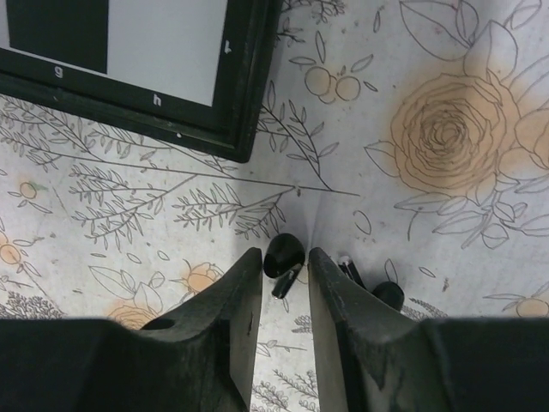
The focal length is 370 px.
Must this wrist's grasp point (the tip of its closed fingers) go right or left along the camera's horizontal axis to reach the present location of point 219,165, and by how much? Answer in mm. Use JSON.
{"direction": "left", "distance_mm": 26}

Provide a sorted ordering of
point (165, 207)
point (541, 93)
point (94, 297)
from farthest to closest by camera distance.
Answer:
point (94, 297), point (165, 207), point (541, 93)

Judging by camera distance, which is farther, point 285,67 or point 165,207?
point 165,207

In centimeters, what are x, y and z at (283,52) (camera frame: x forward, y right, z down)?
(12.6, 0.3, -5.2)

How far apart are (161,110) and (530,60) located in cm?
11.6

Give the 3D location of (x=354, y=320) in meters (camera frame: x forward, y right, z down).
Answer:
(0.075, 0.017, 0.024)

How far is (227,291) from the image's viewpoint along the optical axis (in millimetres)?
97

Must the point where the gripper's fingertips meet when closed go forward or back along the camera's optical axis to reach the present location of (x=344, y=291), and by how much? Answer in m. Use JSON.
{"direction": "back", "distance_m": 0.054}

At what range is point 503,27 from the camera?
109mm

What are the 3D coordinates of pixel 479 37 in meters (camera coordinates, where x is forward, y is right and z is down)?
(0.111, 0.063, -0.052)

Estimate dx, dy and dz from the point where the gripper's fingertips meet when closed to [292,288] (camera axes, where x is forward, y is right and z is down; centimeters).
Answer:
(1.1, 0.4, 1.6)

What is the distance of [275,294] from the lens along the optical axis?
0.16 metres

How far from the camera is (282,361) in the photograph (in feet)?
0.58

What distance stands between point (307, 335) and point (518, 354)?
145 millimetres

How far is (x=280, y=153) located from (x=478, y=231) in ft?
0.26

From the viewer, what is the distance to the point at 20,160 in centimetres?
16.7

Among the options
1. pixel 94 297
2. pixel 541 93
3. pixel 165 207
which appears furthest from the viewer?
pixel 94 297

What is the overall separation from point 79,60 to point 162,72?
2.9 cm

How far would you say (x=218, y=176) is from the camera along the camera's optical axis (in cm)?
14.8

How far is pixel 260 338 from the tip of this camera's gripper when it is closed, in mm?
50

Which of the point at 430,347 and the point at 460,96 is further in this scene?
the point at 460,96

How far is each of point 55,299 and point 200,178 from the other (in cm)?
11.3

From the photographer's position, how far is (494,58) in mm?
112

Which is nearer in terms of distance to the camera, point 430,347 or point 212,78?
point 430,347

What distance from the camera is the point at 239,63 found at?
0.361ft

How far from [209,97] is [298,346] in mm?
117

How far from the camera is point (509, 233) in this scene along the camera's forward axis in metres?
0.13
